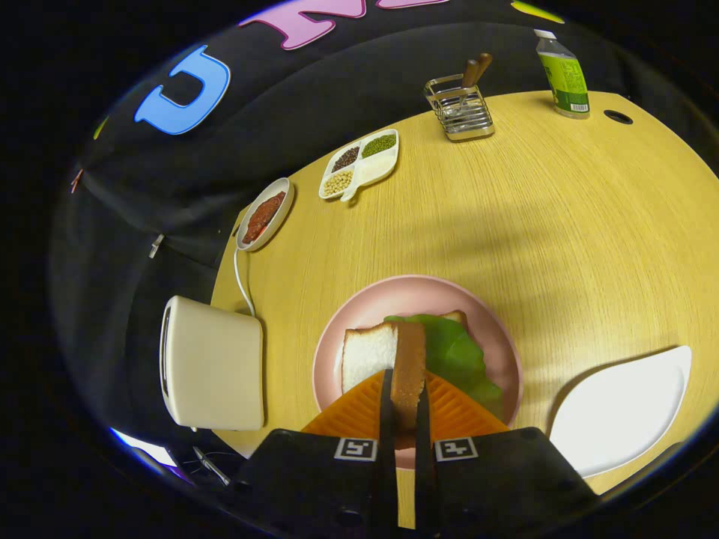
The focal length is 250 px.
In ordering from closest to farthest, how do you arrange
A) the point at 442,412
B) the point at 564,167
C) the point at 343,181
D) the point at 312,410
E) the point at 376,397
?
the point at 442,412 < the point at 376,397 < the point at 564,167 < the point at 312,410 < the point at 343,181

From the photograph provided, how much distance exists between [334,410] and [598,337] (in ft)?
0.645

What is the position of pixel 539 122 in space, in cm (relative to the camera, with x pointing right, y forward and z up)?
(24.0, 21.9, 25.6)

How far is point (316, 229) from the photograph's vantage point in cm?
40.4

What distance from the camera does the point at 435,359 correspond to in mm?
154

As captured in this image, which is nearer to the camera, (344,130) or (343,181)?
(343,181)

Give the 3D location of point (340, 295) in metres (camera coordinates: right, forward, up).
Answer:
(-0.024, 0.303, -0.036)

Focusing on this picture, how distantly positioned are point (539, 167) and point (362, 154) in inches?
11.97

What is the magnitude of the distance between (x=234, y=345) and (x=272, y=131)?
0.543 m

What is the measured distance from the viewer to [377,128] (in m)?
0.488

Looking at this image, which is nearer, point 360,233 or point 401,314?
point 401,314

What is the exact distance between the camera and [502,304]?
181 mm

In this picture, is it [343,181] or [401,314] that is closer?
[401,314]

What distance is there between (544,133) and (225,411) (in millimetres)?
620

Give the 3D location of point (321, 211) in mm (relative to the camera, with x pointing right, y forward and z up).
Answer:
(-70, 421, 117)

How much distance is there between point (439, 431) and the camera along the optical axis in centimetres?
7.2

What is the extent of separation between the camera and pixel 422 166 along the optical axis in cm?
31.4

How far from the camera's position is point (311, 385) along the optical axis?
0.900 feet

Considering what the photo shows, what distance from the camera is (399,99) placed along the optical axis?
40.1 cm

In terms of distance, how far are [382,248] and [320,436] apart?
0.249 m

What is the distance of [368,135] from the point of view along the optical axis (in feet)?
1.519

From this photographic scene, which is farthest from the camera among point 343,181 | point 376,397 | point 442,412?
point 343,181

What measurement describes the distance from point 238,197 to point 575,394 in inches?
37.42
